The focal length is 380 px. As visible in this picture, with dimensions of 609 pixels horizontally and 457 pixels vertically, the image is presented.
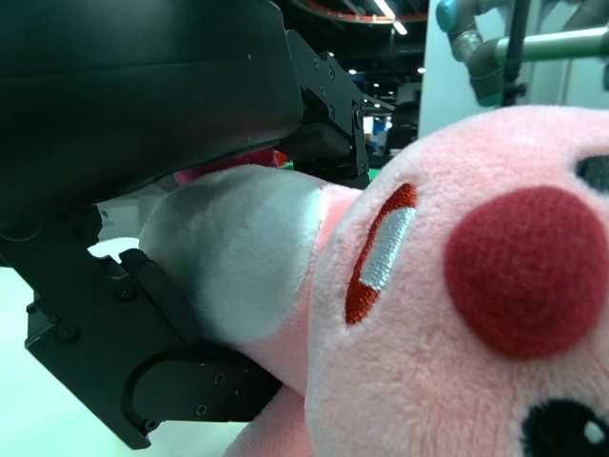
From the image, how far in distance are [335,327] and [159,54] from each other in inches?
2.23

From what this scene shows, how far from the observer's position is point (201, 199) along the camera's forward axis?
0.095 meters

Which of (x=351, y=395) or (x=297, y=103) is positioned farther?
(x=297, y=103)

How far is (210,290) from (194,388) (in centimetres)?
2.3

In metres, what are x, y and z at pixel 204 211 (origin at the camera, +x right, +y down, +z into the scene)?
(-0.026, -0.004, 0.093)

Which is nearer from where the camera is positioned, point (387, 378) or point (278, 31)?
point (387, 378)

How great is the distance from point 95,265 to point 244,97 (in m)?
0.045

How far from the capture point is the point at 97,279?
0.074 m

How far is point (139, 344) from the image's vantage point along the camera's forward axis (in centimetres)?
8.0

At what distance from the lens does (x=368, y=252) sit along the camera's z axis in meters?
0.070

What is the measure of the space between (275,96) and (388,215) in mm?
37

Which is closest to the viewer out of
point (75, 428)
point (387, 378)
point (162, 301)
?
point (387, 378)

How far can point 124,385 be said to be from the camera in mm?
79

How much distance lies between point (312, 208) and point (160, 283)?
0.038 m

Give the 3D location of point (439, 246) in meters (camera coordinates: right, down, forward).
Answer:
(0.022, 0.003, 0.063)

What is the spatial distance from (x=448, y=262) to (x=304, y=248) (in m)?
0.033

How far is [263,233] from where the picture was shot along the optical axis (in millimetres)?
87

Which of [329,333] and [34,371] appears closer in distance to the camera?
[329,333]

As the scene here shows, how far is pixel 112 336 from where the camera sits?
7.7cm

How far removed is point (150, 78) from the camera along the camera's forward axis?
6.3 cm

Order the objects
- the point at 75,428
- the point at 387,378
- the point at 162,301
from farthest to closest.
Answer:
the point at 75,428
the point at 162,301
the point at 387,378

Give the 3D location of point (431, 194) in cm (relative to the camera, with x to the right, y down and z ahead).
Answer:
(2.2, -0.6, 6.7)

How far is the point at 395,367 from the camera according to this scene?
0.061 metres
